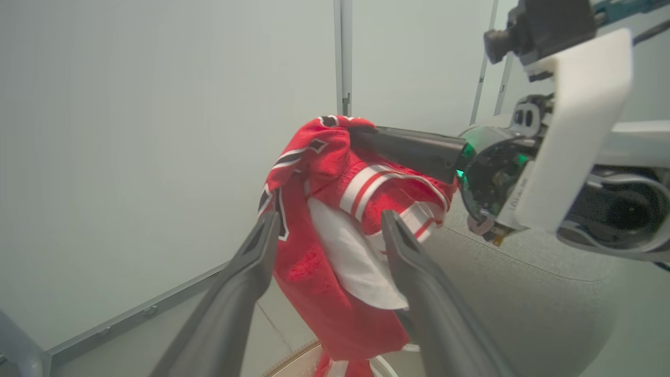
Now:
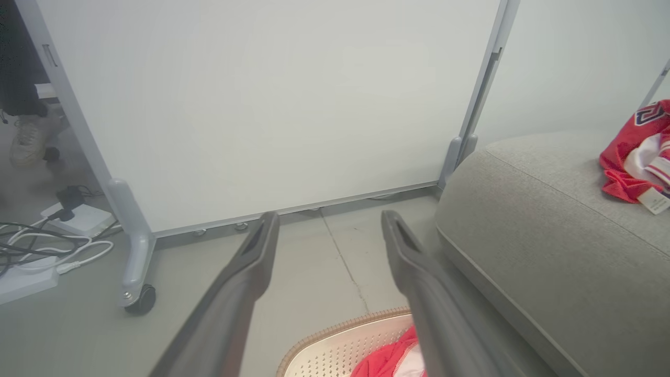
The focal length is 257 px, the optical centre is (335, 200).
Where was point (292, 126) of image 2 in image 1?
[177, 202]
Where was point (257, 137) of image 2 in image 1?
[140, 221]
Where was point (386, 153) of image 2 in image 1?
hidden
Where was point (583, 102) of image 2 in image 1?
[429, 117]
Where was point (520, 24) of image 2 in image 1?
[358, 74]
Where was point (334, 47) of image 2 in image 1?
[198, 126]
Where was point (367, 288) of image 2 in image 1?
[289, 330]
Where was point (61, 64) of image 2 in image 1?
out of view
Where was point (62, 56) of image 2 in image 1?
out of view
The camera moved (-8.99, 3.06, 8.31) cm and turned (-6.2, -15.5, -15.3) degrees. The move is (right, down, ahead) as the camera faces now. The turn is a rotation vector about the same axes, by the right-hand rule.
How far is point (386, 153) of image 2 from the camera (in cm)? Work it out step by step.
In image 1: hidden, so can't triangulate
Depth by eye ≈ 77.3 cm
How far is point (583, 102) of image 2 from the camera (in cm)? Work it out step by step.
In image 1: (429, 117)
Lens distortion: too large to triangulate
Depth by eye ≈ 96.8 cm
